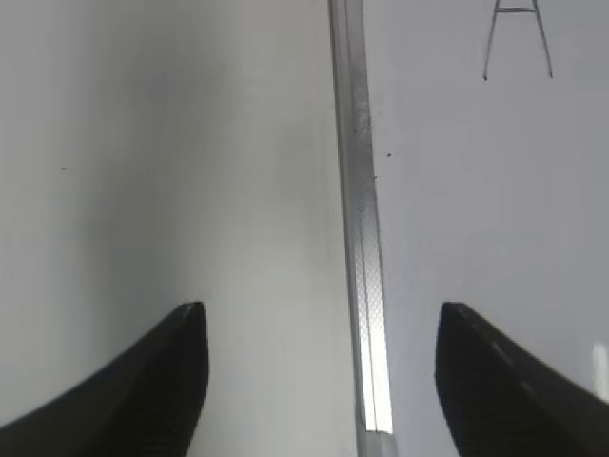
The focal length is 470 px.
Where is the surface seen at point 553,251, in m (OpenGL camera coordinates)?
(0.154, -0.024, -0.292)

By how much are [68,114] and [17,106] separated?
3.0cm

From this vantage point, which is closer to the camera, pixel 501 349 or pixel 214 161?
pixel 501 349

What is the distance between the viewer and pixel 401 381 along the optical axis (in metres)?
0.282

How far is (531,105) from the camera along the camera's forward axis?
296 mm

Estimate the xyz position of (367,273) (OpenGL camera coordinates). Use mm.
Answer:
(38, -37, -284)

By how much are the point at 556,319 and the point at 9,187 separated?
33.9 cm

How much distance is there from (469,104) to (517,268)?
10.6 centimetres

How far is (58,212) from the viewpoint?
28.1cm

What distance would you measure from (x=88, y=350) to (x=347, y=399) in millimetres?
156

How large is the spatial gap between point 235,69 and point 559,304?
24.8cm

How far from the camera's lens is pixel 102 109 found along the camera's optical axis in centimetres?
28.7

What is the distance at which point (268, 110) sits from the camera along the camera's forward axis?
293 mm

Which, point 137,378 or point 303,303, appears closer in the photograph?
point 137,378

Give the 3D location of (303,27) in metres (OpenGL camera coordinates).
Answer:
(-0.001, 0.118, -0.298)

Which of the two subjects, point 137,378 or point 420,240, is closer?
point 137,378

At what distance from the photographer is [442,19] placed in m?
0.296

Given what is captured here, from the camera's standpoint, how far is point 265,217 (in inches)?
11.38

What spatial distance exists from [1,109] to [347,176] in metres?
0.212

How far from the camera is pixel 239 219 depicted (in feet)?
0.945

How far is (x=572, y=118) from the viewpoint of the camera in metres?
0.298
